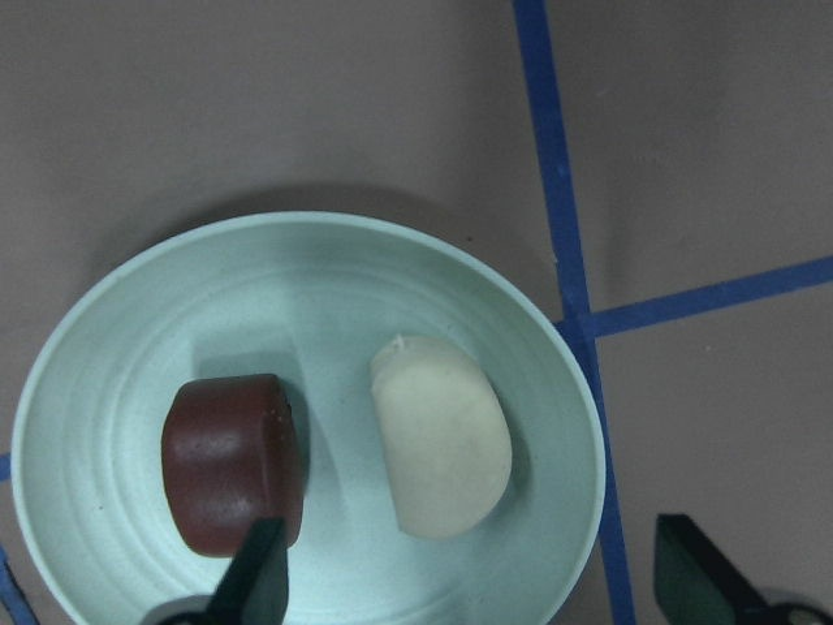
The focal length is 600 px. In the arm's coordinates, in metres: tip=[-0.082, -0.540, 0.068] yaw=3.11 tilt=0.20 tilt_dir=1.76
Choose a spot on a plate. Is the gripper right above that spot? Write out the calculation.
Plate: at (296, 296)
Spot straight below the gripper: (455, 470)
Error right in the image ~ -0.052 m
Error up in the image ~ 0.047 m
Image right, in the arm's axes = (cos(yaw), sin(yaw)) = (cos(3.11), sin(3.11)) = (-1.000, 0.032)
Image up, in the arm's axes = (-sin(yaw), cos(yaw)) = (-0.032, -1.000)
Move = error right * image right + error up * image up = -0.052 * (-1.000, 0.032) + 0.047 * (-0.032, -1.000) = (0.050, -0.049) m
New position = tip + move = (-0.082, -0.540) + (0.050, -0.049) = (-0.032, -0.589) m
Length of the move = sqrt(0.050**2 + (-0.049)**2) = 0.070 m
Lined up (within 0.02 m)? 0.070 >= 0.02, so no
